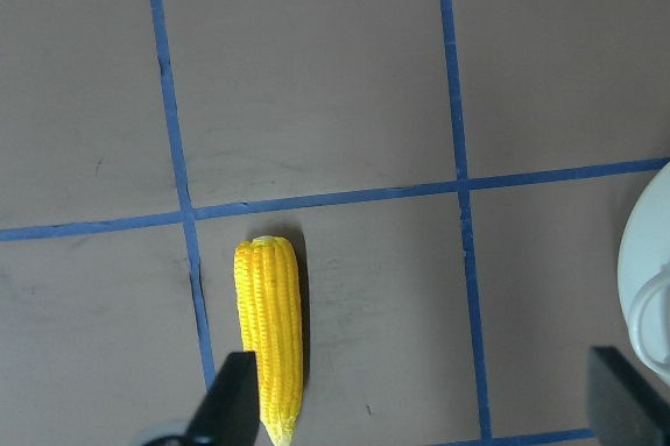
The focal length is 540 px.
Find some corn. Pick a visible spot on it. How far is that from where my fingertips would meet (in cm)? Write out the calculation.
Where the fingertips would meet: at (417, 361), depth ≈ 16.0 cm
Corn: at (265, 266), depth ≈ 42.2 cm
Ahead = object depth - fingertip depth = 42.2 - 16.0 = 26.2 cm
Right of the fingertips ≈ -10.0 cm
Down from the fingertips ≈ 2.0 cm
Straight-line distance = √(ahead² + right² + down²) = √(26.2² + (-10.0)² + 2.0²) = 28.1 cm
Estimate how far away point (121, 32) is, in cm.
44.7
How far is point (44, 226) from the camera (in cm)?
46.4
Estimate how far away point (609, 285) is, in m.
0.470
